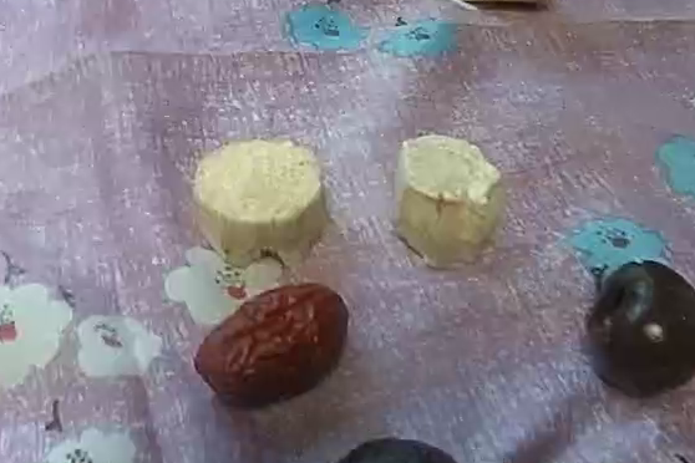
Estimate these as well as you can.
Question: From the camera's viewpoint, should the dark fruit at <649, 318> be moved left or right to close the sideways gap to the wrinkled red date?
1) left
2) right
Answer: 1

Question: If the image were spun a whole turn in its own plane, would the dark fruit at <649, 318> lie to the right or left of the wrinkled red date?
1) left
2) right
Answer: 2

